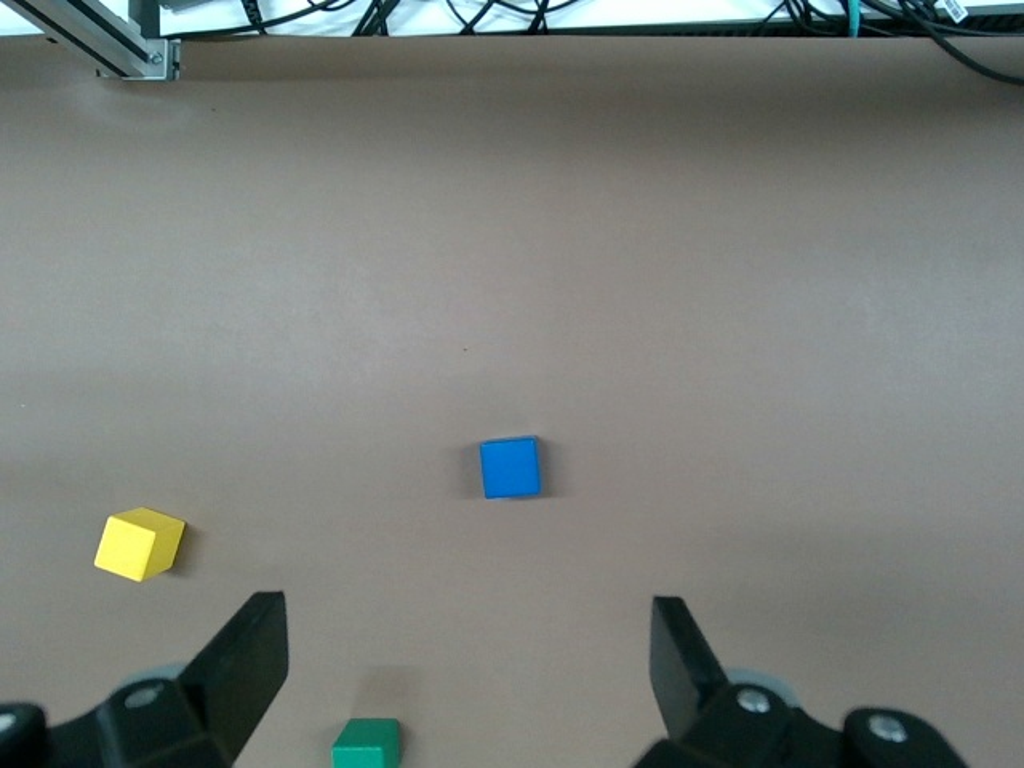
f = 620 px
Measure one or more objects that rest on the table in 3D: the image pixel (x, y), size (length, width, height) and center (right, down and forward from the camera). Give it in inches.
- yellow cube: [138, 544]; [2.2, 2.2, 2.1]; [-13.9, 6.0, 23.6] in

